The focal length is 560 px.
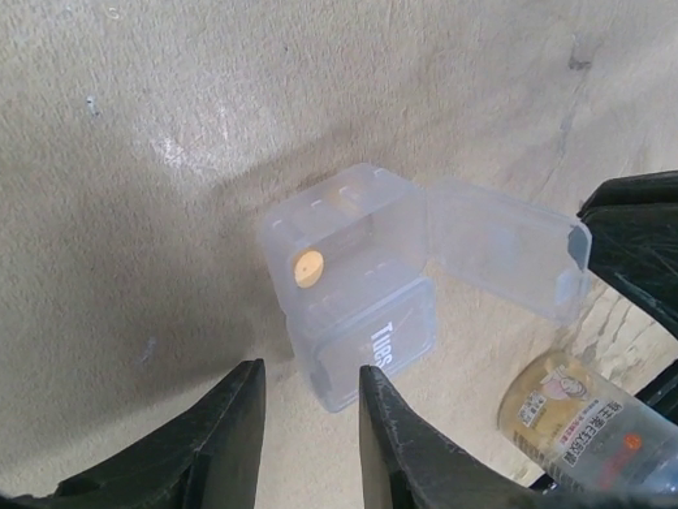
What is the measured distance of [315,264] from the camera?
0.136 m

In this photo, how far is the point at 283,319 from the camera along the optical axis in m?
0.157

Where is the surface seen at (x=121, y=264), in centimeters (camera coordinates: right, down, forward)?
(-4.7, 0.2, 12.2)

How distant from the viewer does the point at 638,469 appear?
0.213 metres

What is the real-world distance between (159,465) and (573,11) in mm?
167

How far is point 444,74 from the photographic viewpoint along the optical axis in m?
0.151

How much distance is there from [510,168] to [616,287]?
0.066 metres

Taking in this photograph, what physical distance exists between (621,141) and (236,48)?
0.541 ft

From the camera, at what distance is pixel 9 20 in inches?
3.64

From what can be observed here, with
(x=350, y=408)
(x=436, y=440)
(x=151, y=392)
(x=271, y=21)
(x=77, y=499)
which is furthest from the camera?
(x=350, y=408)

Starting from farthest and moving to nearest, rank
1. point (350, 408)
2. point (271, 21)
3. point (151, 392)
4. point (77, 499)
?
point (350, 408) > point (151, 392) > point (271, 21) > point (77, 499)

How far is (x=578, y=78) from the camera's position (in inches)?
7.28

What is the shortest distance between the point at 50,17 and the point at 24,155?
0.080 feet

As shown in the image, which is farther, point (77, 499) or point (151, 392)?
point (151, 392)

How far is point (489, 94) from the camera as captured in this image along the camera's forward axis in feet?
0.540

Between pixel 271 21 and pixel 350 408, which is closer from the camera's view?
pixel 271 21

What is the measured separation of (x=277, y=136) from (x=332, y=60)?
2.1 centimetres

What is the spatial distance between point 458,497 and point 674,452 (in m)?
0.194

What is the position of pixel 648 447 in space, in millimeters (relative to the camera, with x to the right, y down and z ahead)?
(122, 76, 216)

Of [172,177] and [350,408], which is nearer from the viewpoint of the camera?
[172,177]

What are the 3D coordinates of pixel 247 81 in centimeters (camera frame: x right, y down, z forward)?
(-1.9, -3.7, 12.0)

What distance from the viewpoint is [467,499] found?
65 mm

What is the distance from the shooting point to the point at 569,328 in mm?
265
